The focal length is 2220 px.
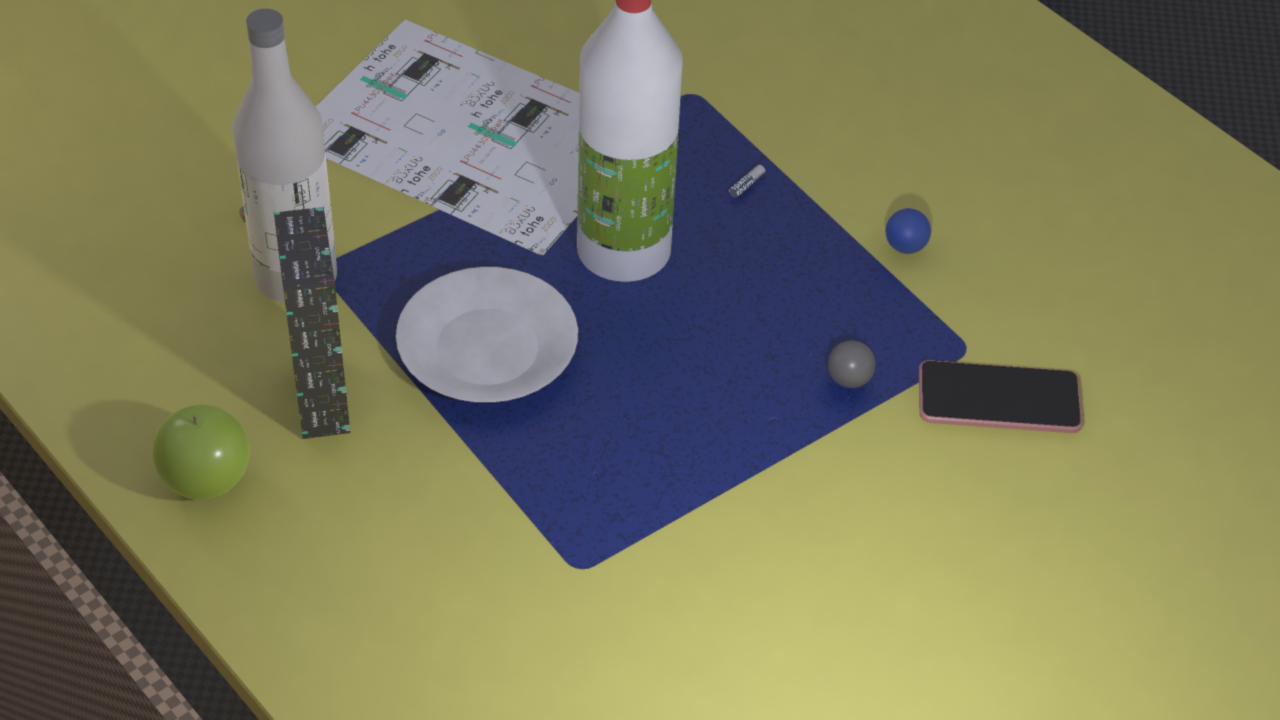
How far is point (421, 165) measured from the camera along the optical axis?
2145 mm

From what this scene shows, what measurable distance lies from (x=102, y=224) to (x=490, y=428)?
1.451 feet

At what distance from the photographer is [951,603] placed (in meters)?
1.828

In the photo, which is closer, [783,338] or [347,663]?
[347,663]

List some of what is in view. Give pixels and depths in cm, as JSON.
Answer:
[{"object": "phone", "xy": [1000, 396], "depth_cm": 196.5}]

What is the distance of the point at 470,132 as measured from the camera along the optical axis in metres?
2.177

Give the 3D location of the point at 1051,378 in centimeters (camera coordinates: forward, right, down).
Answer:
(198.1, 36.6, 1.6)

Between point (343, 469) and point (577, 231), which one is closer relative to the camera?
point (343, 469)

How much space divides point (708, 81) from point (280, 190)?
0.517 metres

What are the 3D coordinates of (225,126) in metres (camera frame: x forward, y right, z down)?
(2.173, -0.405, -0.228)

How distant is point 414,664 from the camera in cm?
177.2

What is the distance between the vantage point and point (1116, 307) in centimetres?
205.3

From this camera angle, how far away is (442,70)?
2235 mm

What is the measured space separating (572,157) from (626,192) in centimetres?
20.6

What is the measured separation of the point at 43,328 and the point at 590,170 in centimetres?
51.1

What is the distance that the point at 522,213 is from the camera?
2.106m

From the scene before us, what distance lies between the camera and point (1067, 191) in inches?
84.71

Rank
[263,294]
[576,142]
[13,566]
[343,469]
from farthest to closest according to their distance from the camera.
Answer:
[576,142]
[263,294]
[343,469]
[13,566]
